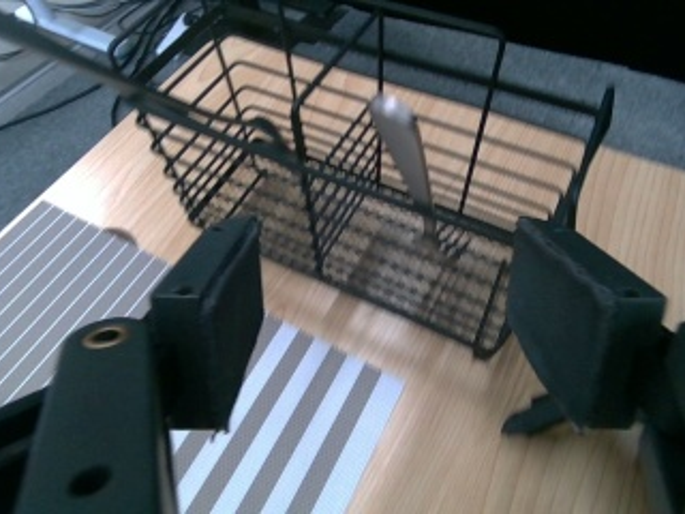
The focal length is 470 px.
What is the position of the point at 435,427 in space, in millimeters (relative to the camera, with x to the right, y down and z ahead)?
(51, 92, 250)

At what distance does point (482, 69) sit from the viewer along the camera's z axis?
4.525ft

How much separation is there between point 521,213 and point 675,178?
119 mm

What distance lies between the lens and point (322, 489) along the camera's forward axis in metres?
0.24

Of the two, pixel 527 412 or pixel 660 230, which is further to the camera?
pixel 660 230

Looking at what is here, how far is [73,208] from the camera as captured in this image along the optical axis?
13.78 inches

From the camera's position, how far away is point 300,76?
410 mm

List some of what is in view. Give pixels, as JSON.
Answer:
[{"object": "silver utensil", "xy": [407, 161]}]

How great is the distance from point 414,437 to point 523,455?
0.189ft

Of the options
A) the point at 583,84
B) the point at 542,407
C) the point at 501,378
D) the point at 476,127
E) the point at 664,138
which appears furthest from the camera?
the point at 583,84

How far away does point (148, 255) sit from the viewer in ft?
1.05

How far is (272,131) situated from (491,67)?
4.290ft

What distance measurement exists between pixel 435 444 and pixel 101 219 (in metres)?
0.28

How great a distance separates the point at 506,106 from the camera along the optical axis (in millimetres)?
1296

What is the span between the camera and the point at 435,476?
0.778ft

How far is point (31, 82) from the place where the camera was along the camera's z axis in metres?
1.48

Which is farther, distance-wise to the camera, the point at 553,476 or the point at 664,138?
the point at 664,138

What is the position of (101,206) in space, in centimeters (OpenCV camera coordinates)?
(-17.8, -3.7, 34.9)
